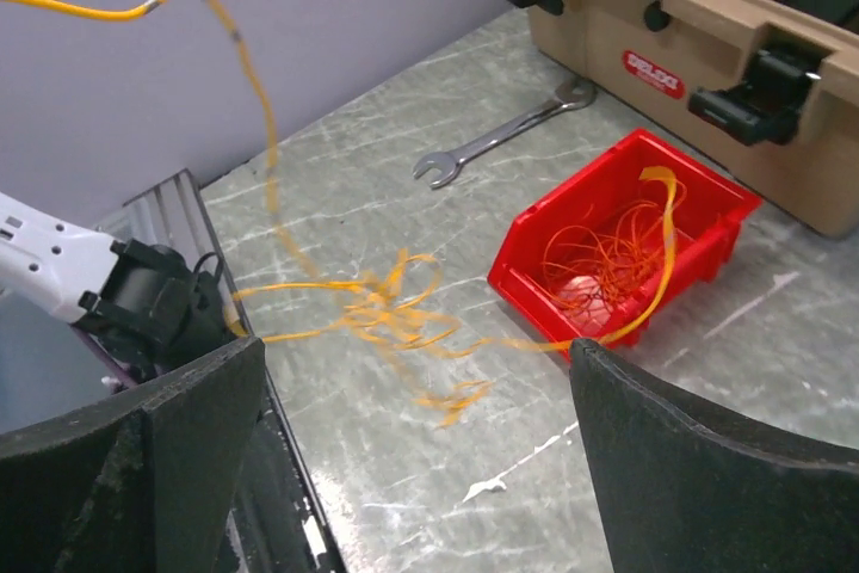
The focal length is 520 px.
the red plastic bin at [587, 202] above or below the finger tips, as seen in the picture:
above
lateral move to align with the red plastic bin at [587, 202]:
13.8 cm to the right
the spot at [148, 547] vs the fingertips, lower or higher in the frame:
lower
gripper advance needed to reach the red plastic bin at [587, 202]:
26.2 cm
